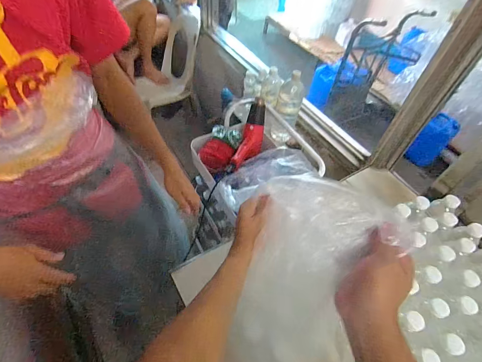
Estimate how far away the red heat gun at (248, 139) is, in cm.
99.7
